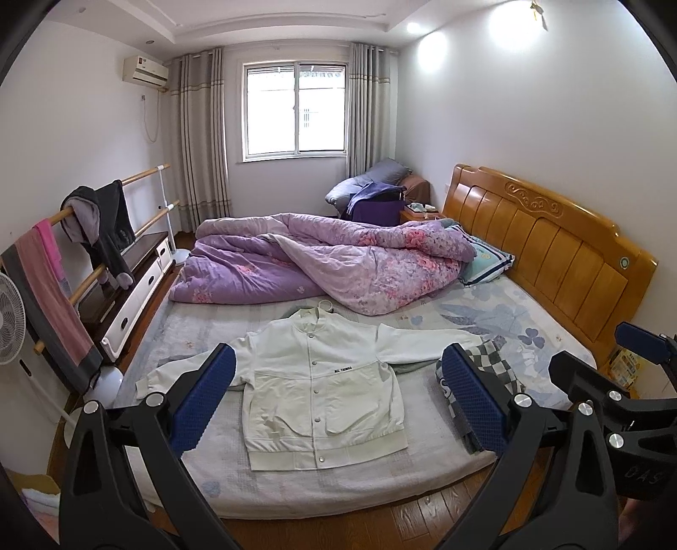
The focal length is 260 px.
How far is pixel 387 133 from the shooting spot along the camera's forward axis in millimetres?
3133

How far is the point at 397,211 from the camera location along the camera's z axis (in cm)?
251.5

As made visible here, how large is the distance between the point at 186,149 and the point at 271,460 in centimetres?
335.4

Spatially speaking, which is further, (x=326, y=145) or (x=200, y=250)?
(x=326, y=145)

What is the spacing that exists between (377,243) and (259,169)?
94.26 inches

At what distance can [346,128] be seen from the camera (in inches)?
118.67

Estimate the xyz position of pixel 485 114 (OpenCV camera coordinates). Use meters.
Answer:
(1.136, -1.215, 1.486)

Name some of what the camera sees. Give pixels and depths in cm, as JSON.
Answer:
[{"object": "wooden-headboard bed", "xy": [550, 236], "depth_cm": 105.8}, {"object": "white snap-front cotton jacket", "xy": [321, 389], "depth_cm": 77.6}]

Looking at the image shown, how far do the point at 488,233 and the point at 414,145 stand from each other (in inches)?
68.77

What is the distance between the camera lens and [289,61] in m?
2.465

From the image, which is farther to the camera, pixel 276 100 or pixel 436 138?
pixel 276 100

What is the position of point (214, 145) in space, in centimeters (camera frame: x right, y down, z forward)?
(-152.7, -157.1, 267.4)

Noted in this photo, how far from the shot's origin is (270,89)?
268.8 cm

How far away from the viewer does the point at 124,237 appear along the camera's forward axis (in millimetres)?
1435

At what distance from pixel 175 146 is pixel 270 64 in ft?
5.267

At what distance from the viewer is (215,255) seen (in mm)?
1353

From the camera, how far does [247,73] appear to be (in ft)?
8.089

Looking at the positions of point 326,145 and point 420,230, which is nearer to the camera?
point 420,230
